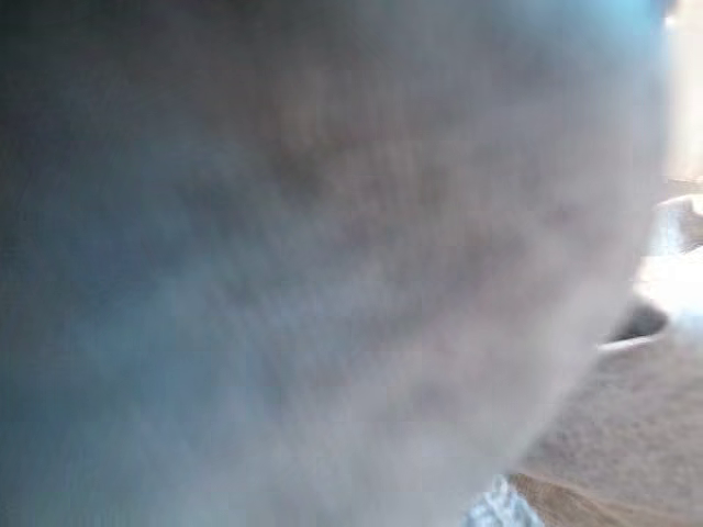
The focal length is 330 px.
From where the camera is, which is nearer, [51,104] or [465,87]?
[51,104]

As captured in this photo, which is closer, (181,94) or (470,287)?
(181,94)

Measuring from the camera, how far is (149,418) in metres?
0.050

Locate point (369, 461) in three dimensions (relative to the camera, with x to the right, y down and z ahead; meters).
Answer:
(0.000, 0.036, 0.064)

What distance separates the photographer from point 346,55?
0.058 m

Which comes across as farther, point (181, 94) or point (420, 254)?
point (420, 254)

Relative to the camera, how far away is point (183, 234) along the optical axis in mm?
52

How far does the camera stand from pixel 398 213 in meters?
0.067

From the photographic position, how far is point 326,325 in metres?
0.062

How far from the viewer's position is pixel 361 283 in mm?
65

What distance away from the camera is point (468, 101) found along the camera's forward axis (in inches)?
2.83

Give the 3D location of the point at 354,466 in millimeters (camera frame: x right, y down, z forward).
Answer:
(-2, 36, 63)

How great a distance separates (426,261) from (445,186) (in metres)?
0.017

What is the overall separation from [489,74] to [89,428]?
9.7 cm

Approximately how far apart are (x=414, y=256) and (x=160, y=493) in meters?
0.059

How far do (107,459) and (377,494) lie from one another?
45 mm

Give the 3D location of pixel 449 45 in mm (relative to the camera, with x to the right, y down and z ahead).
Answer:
(17, -46, 67)

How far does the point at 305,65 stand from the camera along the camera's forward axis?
0.055m

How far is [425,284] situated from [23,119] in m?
0.066

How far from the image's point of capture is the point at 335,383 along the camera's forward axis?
6.1 centimetres
